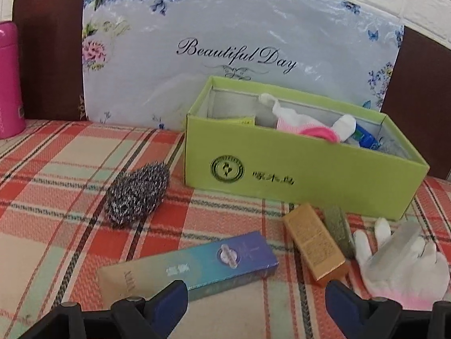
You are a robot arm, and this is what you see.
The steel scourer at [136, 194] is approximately 4.6 cm in width.
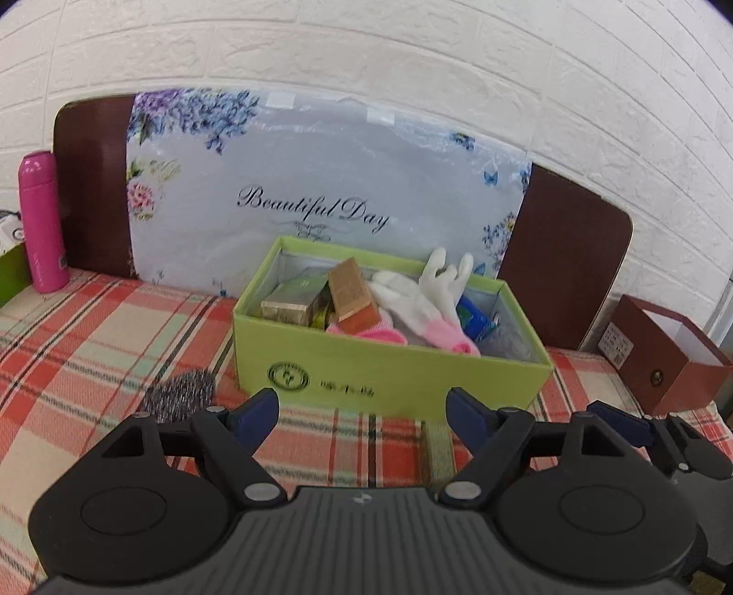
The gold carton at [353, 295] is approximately 3.3 cm in width.
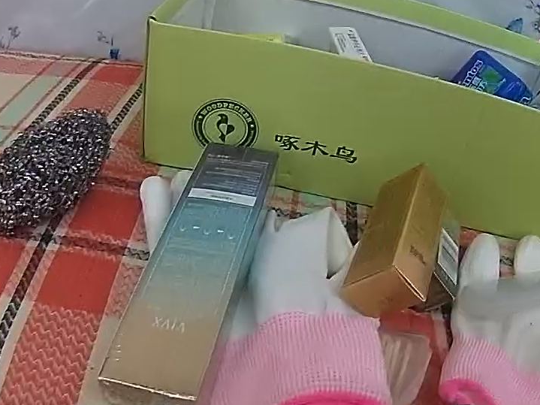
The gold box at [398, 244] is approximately 5.1 cm in width.
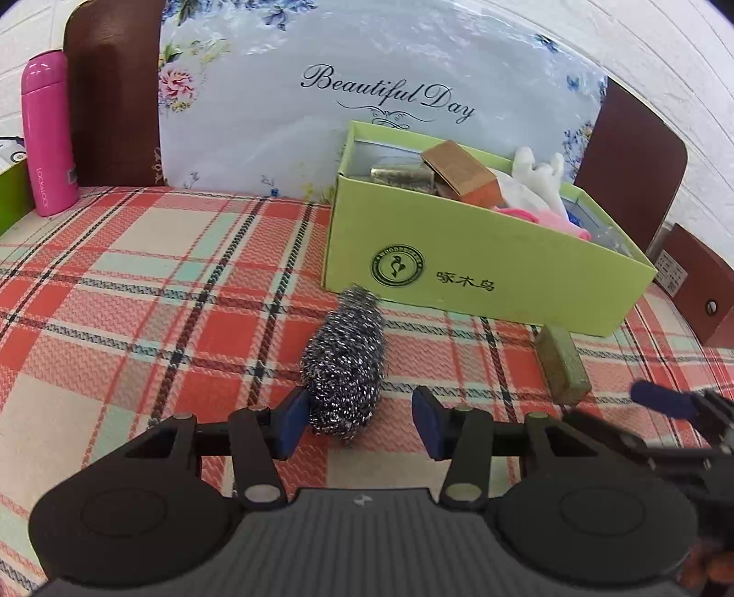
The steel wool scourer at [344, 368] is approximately 3.8 cm in width.
